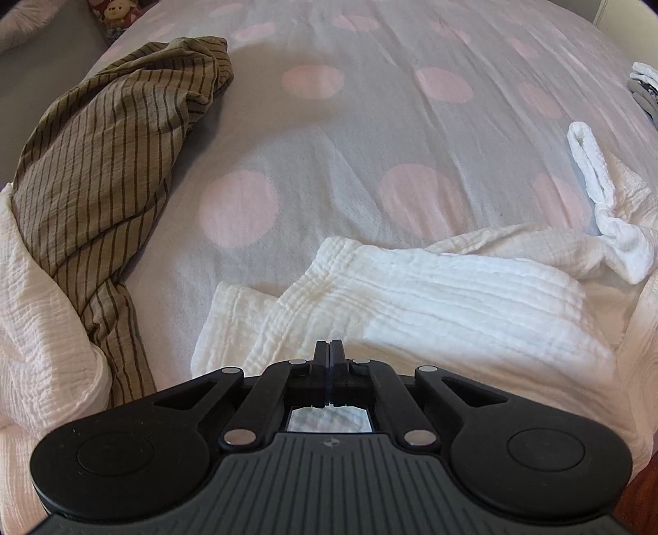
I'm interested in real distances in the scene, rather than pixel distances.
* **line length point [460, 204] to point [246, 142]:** 0.196m
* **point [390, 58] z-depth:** 0.303m
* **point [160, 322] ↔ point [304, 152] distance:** 0.181m
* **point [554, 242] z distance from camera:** 0.192m
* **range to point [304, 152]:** 0.250m
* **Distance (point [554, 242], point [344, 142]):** 0.196m
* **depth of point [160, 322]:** 0.201m
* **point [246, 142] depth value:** 0.257m
